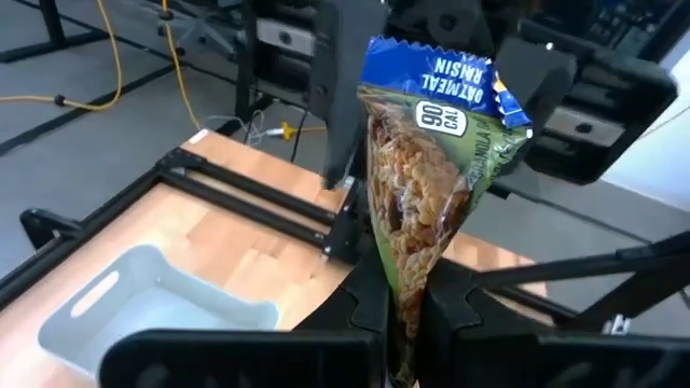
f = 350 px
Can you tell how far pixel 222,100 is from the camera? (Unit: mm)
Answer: Roughly 2398 mm.
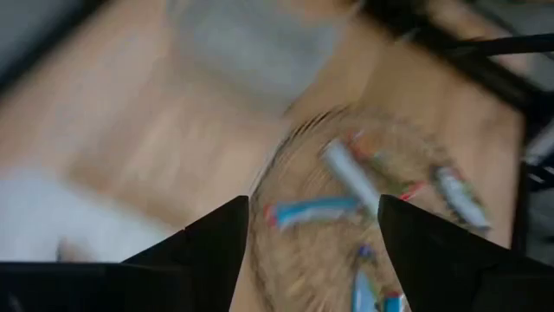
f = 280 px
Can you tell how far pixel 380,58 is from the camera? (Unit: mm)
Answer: Roughly 514 mm.
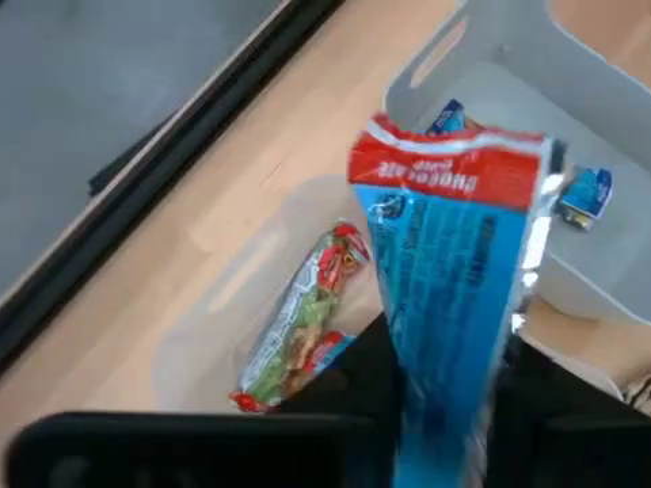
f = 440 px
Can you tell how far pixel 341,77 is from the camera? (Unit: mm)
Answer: Roughly 324 mm.
